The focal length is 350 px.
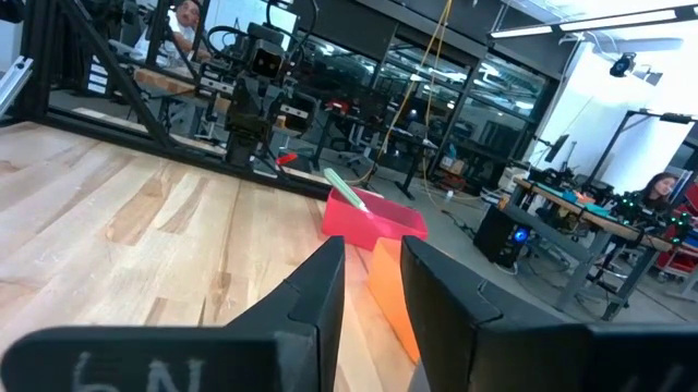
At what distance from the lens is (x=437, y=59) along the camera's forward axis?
4725mm

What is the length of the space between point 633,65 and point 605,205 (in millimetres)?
2145

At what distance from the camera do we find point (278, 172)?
0.780m

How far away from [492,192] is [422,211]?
1.917 meters

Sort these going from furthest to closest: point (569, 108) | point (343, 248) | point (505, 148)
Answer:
point (505, 148) > point (569, 108) > point (343, 248)

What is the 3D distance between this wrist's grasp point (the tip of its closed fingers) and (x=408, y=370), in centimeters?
31.5

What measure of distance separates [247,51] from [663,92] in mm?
5011

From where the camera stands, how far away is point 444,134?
5.020m

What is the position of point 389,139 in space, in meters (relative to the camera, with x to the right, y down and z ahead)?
(0.573, -0.714, 4.679)

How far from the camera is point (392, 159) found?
4.939 metres

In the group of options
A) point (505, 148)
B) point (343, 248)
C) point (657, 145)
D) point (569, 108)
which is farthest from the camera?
point (505, 148)

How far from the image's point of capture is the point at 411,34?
4534 millimetres

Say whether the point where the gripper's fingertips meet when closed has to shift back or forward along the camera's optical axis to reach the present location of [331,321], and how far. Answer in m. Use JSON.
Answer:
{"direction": "back", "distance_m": 0.040}

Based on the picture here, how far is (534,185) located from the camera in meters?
3.416

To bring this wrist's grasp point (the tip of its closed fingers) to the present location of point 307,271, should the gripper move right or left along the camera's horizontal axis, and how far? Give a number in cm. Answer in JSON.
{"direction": "left", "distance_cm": 1.9}

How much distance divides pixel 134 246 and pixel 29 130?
38.0 centimetres

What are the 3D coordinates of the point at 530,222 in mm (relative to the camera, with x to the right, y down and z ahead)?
(1750, 268, 3368)

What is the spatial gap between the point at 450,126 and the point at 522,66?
1420mm

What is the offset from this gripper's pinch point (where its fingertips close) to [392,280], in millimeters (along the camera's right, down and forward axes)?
(47, 88, 335)

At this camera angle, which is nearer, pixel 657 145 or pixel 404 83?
pixel 657 145

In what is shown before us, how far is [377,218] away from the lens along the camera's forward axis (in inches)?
23.71

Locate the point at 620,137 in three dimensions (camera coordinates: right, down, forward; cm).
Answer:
(275.6, -57.1, 354.8)

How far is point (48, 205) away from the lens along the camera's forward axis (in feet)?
1.353

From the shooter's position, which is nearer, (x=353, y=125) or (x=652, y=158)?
(x=652, y=158)

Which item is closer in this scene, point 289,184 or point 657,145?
point 289,184

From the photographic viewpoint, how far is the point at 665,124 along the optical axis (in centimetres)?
330.4

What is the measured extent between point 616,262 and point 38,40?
419.4 centimetres
